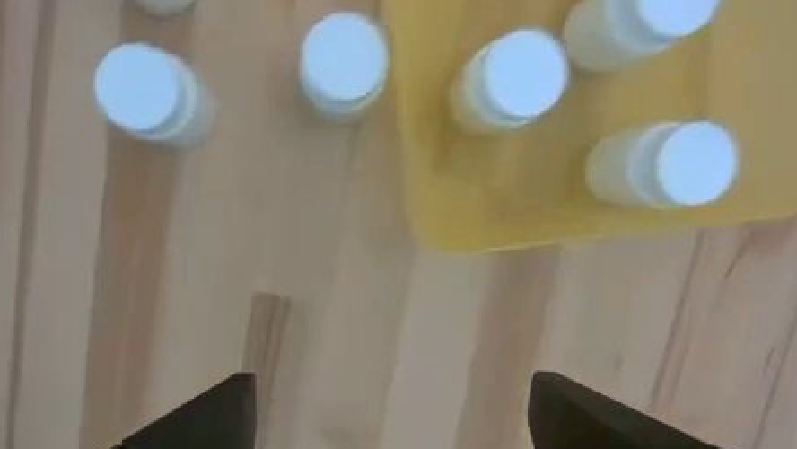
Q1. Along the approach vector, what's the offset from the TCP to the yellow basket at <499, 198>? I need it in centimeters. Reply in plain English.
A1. The axial distance from the jaws to the yellow basket at <499, 198> is 22.6 cm.

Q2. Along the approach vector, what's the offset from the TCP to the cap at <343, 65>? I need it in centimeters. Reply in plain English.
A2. The axial distance from the jaws to the cap at <343, 65> is 16.6 cm.

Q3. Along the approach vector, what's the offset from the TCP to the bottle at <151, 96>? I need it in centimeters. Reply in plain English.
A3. The axial distance from the jaws to the bottle at <151, 96> is 16.3 cm.

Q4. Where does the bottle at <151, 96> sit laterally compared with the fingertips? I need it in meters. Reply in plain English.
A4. The left/right gap between the gripper fingers and the bottle at <151, 96> measures 0.091 m to the left.

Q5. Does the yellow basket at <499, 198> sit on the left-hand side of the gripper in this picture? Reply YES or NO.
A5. NO

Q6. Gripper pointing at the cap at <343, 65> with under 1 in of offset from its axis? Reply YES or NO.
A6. NO

